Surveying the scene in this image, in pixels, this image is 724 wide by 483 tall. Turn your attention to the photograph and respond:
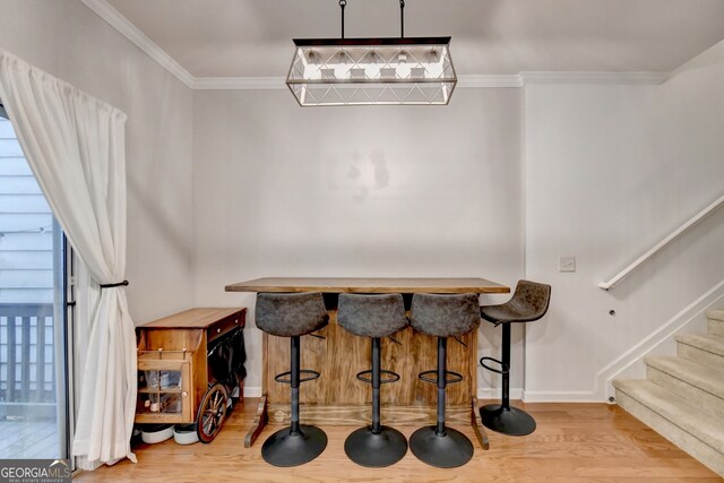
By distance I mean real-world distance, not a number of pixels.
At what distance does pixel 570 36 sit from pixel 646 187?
1.42 metres

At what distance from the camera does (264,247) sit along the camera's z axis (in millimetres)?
2902

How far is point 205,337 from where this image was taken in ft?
7.35

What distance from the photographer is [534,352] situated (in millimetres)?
2760

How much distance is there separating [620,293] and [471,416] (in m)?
1.64

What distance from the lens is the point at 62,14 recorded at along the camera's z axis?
1.74 m

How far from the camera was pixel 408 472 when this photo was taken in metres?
1.91

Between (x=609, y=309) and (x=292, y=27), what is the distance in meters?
3.25

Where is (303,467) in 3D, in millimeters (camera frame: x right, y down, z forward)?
(-346, 1342, 1960)

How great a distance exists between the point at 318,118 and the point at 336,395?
2257 mm

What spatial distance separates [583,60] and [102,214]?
3455mm

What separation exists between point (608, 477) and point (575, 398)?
0.94 metres

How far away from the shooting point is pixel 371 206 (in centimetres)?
288

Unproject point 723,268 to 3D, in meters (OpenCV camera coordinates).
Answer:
(2.97, 0.22, 2.71)

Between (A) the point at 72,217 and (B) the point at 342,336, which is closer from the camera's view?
(A) the point at 72,217

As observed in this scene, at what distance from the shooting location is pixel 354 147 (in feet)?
9.46

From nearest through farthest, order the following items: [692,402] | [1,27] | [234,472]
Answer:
[1,27] → [234,472] → [692,402]

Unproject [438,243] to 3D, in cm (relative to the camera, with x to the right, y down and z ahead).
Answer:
(66, 2, 286)

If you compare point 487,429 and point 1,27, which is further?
point 487,429

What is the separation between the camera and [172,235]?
8.75 feet

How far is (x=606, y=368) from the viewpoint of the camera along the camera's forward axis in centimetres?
274

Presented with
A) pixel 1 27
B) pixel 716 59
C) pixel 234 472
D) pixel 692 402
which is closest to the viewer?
pixel 1 27

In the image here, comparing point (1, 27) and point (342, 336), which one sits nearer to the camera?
point (1, 27)
